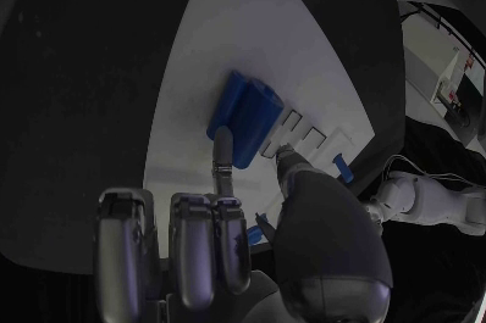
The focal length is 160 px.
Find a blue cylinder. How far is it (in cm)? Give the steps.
Pixel: (259, 107)
Edges: (232, 115), (267, 133)
Apparent size = sqrt((267 - 232)**2 + (133 - 115)**2) = 39 px
Real size ~ 3.1 cm
Distance = focal length * real size / apparent size = 160 * 3.1 / 39 = 12.7 cm
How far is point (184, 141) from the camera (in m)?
0.148
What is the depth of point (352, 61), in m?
0.153
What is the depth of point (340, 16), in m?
0.113
